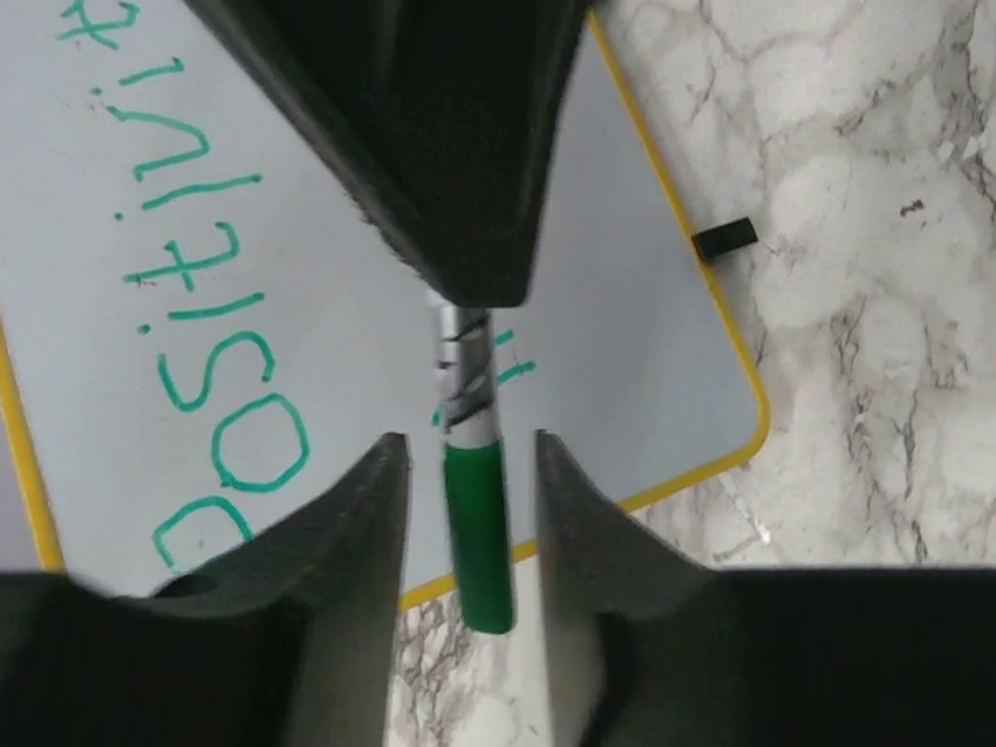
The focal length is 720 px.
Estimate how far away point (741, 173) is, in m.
0.343
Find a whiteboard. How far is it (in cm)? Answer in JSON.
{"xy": [203, 312], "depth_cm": 25.4}
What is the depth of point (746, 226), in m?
0.320
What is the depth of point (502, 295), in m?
0.107
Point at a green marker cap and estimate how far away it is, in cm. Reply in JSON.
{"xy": [476, 506], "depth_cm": 12.8}
